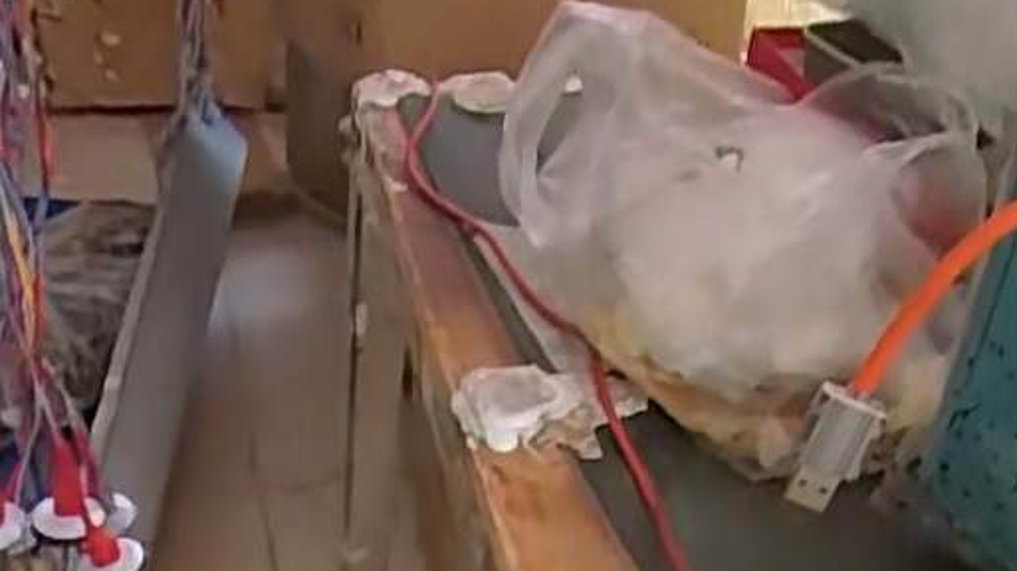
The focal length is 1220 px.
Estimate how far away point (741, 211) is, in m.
0.400
